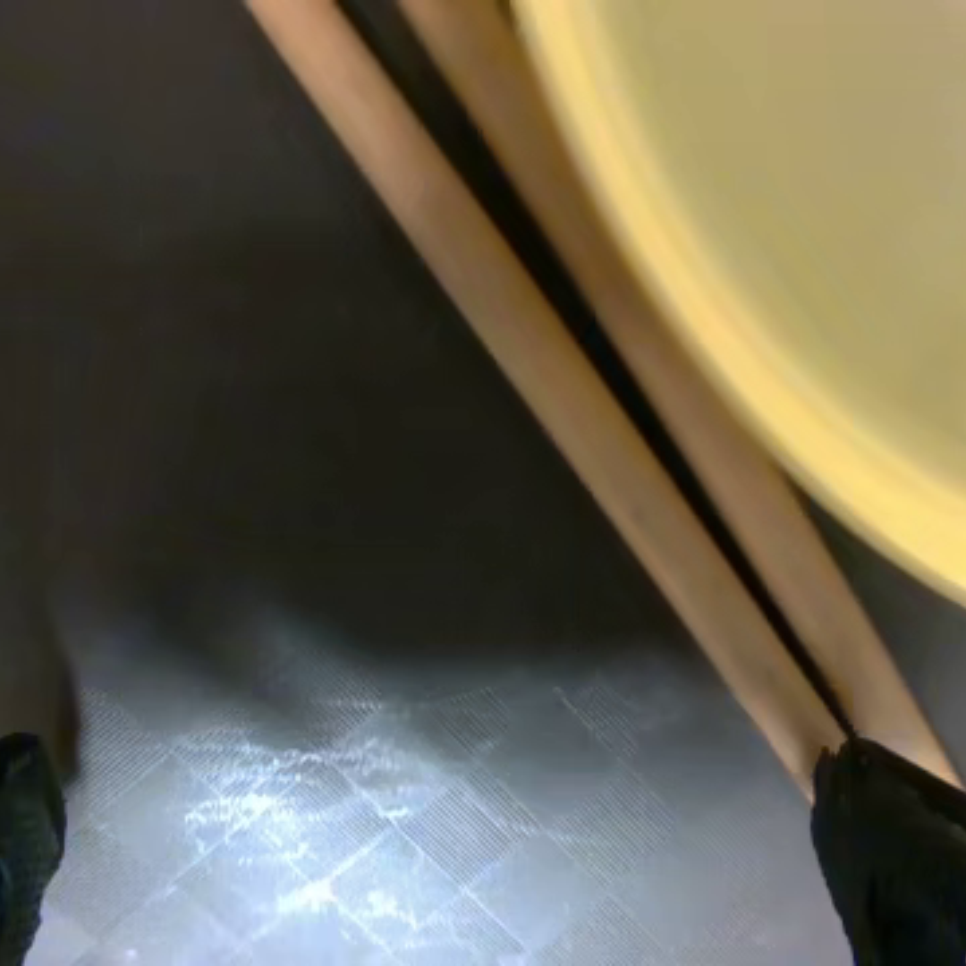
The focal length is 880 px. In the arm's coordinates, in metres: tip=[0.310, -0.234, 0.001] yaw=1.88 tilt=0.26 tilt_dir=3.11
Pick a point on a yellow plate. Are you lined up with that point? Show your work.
Yellow plate: pixel (940, 191)
Where the gripper would land: (416, 750)
Offset right in the picture ≈ 0.055 m
Offset up in the picture ≈ 0.065 m
Picture right, in the arm's axes = (cos(yaw), sin(yaw)) = (cos(1.88), sin(1.88)) = (-0.304, 0.953)
Picture up, in the arm's axes = (-sin(yaw), cos(yaw)) = (-0.953, -0.304)
Move = offset right × picture right + offset up × picture up = 0.055 × (-0.304, 0.953) + 0.065 × (-0.953, -0.304) = (-0.079, 0.033) m
Target = tip + move = (0.310, -0.234) + (-0.079, 0.033) = (0.231, -0.201) m
Distance to move = √((-0.079)² + 0.033²) = 0.086 m
Lined up (within 0.02 m)? 0.086 ≥ 0.02, so no
